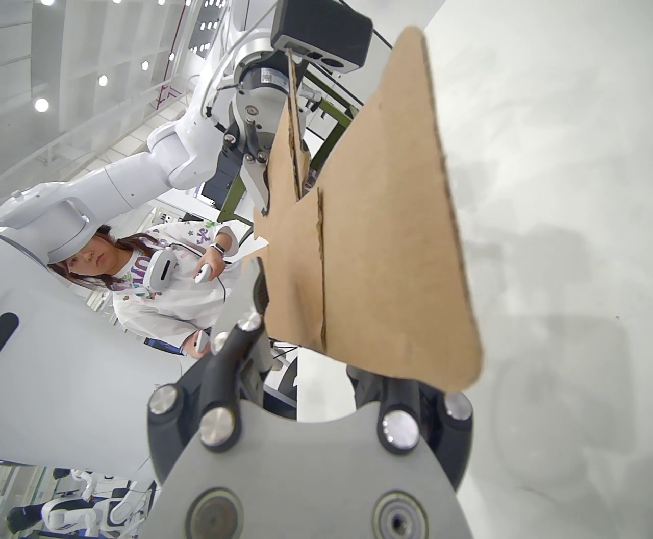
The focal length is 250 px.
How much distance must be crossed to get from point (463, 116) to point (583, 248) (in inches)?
8.52

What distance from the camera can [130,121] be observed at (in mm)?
5123

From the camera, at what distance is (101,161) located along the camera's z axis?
4.658 m

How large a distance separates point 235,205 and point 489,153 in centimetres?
101.1

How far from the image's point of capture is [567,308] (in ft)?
0.495

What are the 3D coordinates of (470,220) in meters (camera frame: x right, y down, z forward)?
(0.147, -0.033, 0.240)

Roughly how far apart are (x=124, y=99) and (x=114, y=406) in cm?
691.0

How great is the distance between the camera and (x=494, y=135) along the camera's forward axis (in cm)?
24.8

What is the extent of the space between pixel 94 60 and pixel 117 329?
596.7 centimetres

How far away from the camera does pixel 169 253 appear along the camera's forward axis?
86.0 centimetres

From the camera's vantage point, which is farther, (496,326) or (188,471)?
(496,326)

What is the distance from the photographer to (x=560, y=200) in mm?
176

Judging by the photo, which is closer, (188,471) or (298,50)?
(188,471)

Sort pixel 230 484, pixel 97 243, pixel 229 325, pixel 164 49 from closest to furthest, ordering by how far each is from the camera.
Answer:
pixel 230 484 < pixel 229 325 < pixel 97 243 < pixel 164 49

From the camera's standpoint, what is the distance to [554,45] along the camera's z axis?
0.214 meters

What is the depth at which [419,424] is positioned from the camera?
0.199 ft

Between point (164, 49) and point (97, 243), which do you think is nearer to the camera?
point (97, 243)

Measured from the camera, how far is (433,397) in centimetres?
6.8

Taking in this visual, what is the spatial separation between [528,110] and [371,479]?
0.314m

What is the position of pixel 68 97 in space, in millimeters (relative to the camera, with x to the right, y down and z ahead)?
(-4238, -2578, 3645)

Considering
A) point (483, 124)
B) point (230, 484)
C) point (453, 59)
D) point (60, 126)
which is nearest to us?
point (230, 484)

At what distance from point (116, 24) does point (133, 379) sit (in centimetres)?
629.8

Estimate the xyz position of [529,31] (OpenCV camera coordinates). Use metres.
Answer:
(0.231, -0.247, 0.244)
